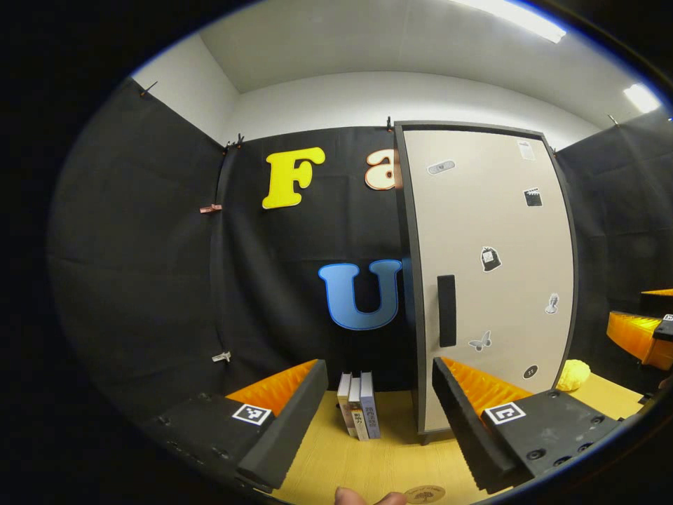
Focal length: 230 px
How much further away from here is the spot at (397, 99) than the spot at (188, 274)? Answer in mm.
Around 186 millimeters.
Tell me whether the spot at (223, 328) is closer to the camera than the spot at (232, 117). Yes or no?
Yes.
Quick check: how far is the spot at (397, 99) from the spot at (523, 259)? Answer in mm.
Around 1136 millimeters.
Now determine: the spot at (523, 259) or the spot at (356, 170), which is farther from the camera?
The spot at (356, 170).
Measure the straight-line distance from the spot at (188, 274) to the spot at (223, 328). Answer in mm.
Around 295 millimeters.
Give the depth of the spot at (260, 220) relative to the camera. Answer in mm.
Around 913 millimeters.
